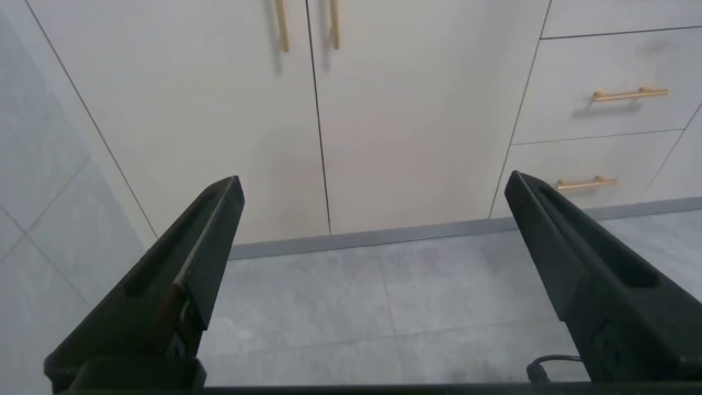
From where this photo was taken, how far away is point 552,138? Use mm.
757
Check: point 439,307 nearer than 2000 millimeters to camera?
yes
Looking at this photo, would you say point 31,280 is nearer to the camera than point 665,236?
yes
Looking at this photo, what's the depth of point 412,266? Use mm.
955
